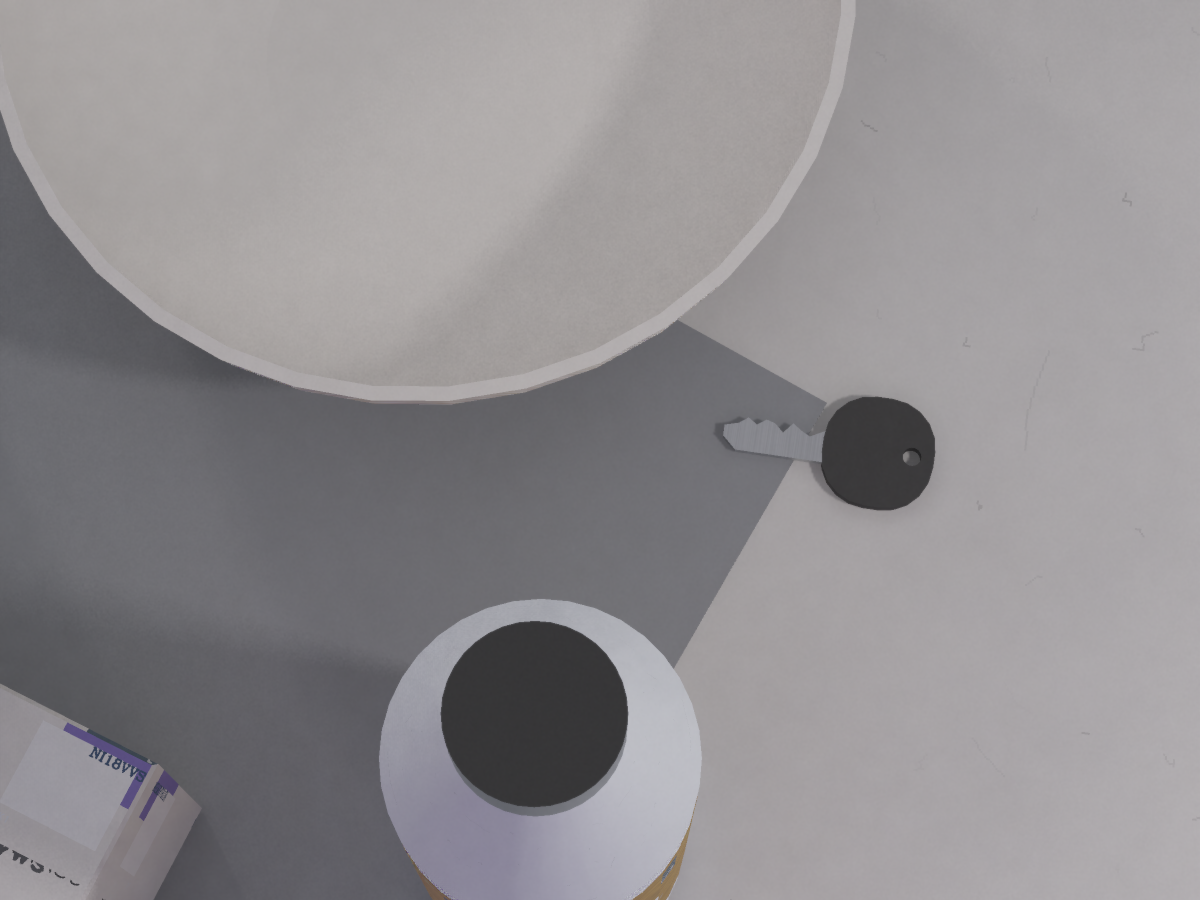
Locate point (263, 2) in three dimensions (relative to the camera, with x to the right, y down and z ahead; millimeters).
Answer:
(-75, -99, 757)

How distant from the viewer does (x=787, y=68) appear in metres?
0.727

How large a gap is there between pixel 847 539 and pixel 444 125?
127mm

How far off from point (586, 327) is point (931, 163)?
0.092 meters

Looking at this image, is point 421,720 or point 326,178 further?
point 326,178

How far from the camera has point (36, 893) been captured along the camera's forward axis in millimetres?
644

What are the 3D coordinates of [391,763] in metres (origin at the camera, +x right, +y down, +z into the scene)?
(-0.036, 0.054, 0.592)

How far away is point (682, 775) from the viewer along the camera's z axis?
589mm

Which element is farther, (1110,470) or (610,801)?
(1110,470)

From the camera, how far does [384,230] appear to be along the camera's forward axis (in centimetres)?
74.5

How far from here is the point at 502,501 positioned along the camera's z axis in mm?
737

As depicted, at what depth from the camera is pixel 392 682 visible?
72.8 centimetres

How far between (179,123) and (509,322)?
0.284 ft

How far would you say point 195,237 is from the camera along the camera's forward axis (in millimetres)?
732

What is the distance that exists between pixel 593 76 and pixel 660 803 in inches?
8.76

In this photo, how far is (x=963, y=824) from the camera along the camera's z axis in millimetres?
722

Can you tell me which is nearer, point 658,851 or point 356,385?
point 658,851

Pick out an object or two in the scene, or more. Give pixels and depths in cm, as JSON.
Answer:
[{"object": "bottle", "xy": [542, 758], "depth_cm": 54.2}]
